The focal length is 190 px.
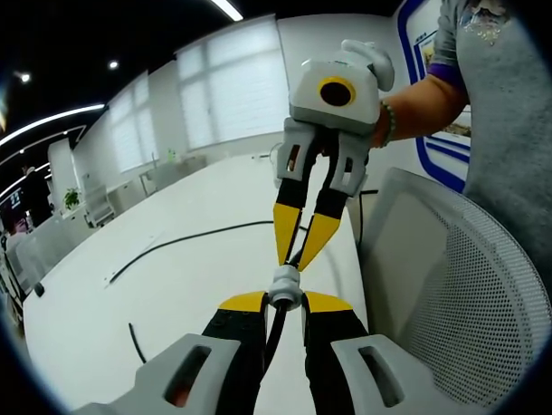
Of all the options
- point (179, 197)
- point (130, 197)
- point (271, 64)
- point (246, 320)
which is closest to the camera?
point (246, 320)

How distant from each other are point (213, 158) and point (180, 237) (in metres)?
2.44

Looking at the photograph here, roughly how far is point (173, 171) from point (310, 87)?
6.317 feet

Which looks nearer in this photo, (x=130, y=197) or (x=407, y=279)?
(x=407, y=279)

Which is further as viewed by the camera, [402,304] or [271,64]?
[271,64]

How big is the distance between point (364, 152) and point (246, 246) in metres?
0.35

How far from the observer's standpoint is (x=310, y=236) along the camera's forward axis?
0.473 feet

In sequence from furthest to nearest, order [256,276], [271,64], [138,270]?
[271,64] > [138,270] > [256,276]

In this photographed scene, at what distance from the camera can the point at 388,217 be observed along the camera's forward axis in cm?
30.7

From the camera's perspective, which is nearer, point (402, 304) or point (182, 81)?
point (402, 304)

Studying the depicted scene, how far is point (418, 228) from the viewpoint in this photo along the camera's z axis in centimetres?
23.1

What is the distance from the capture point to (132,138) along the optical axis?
9.668 ft

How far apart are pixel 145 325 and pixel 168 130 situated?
130.44 inches

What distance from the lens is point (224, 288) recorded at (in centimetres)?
31.7

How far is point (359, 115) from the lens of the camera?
13.1cm

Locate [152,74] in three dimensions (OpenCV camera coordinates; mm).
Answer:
(-2342, -2452, 2350)

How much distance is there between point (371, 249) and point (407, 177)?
0.16m

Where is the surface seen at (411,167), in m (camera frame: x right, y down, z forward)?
(1.791, -0.536, 2.036)

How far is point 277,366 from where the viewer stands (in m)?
0.17

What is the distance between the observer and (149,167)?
309.0 cm

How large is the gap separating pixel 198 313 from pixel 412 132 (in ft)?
1.46

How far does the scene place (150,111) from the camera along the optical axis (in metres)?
2.65

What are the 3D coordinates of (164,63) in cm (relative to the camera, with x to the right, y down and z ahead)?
(-202.0, -252.4, 222.4)
